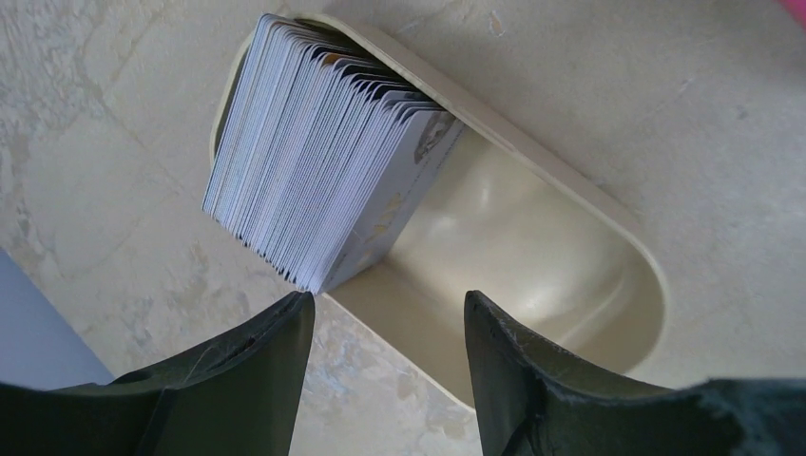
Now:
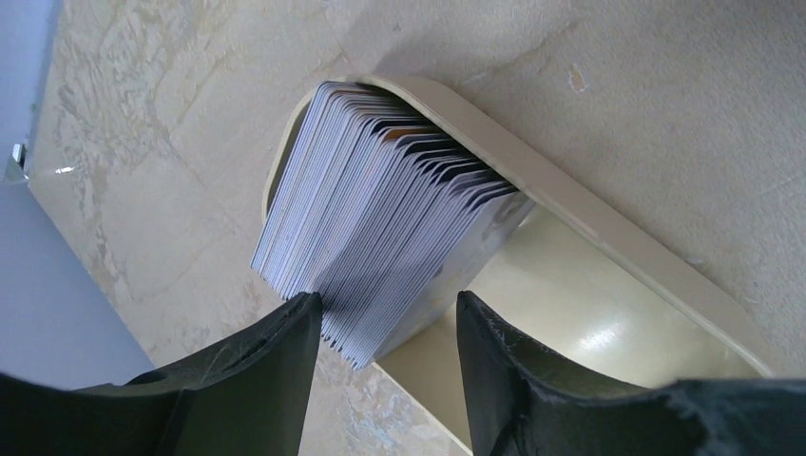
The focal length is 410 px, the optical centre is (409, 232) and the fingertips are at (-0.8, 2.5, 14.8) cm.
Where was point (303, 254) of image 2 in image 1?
[254, 185]
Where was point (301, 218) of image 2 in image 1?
[251, 149]
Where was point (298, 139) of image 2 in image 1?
[244, 72]
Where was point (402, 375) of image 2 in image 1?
[356, 311]
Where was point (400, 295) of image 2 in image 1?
[344, 217]
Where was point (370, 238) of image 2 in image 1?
[315, 162]
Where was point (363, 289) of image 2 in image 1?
[312, 214]
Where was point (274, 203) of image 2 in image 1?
[222, 142]
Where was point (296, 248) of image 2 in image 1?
[247, 180]
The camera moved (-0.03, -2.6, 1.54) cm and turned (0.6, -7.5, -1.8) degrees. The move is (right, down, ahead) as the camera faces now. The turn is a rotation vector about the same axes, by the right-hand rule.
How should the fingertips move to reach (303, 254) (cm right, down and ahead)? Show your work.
Match in image 1: (254, 185)
Lens distortion: small
Corrected for the turn = (254, 185) rotated by (-0.6, 7.5, 1.8) degrees = (314, 187)
Disparity in y = 187 - 254 = -67 px
Pixels from centre = 187 - 232 = -45 px
Depth = (focal length * move down - pixels from centre * move ahead) / disparity = (410 * (-2.6) - (-45) * 1.54) / (-67) = (-1066 - (-69.3)) / (-67) = -996.7 / (-67) = 14.9 cm
Right of the camera = (x - centre x) * depth / focal length = (303 - 409) * 14.9 / 410 = -3.9 cm
Down from the camera = (y - centre y) * depth / focal length = (254 - 232) * 14.9 / 410 = 0.8 cm
From the fingertips = (right, down, depth) - fingertips = (-3.9, 0.8, 14.9) - (-0.8, 2.5, 14.8) = (-3.1, -1.7, 0.1) cm
Between the fingers? maybe
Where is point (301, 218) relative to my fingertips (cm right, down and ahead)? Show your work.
Match in image 1: (251, 149)
Lens distortion: small
Corrected for the turn = (251, 149) rotated by (-0.6, 7.5, 1.8) degrees = (313, 153)
Disparity in y = 153 - 218 = -65 px
Pixels from centre = 153 - 232 = -79 px
Depth = (focal length * move down - pixels from centre * move ahead) / disparity = (410 * (-2.6) - (-79) * 1.54) / (-65) = (-1066 - (-121.66)) / (-65) = -944.34 / (-65) = 14.5 cm
Right of the camera = (x - centre x) * depth / focal length = (301 - 409) * 14.5 / 410 = -3.8 cm
Down from the camera = (y - centre y) * depth / focal length = (218 - 232) * 14.5 / 410 = -0.5 cm
From the fingertips = (right, down, depth) - fingertips = (-3.8, -0.5, 14.5) - (-0.8, 2.5, 14.8) = (-3.0, -3.0, -0.3) cm
Between the fingers? no
